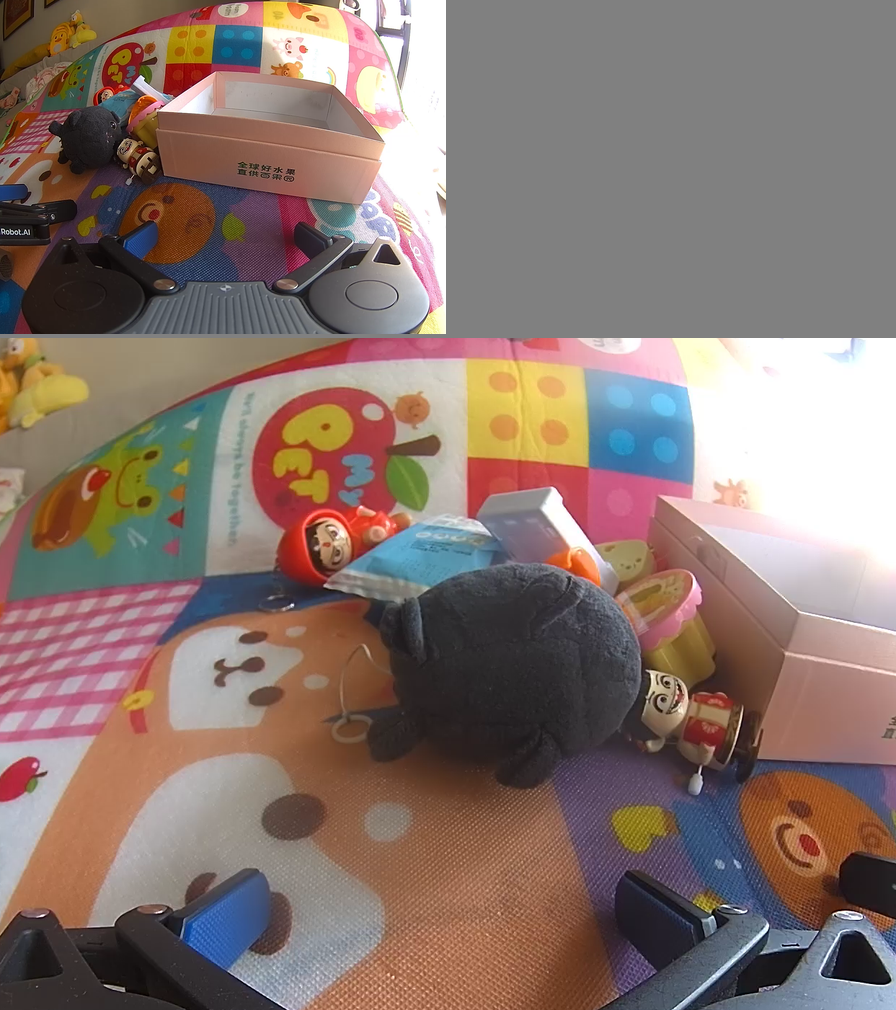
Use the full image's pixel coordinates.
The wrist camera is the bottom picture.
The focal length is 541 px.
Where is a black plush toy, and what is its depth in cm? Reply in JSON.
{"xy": [511, 667], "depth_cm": 15.9}
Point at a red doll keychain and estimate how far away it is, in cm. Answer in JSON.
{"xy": [331, 541], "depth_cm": 31.4}
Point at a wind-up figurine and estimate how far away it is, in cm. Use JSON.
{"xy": [691, 718], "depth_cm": 19.1}
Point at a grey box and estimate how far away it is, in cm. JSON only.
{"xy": [528, 521], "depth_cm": 24.5}
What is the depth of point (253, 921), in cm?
13.1
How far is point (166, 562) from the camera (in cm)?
36.5
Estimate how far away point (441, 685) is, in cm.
16.0
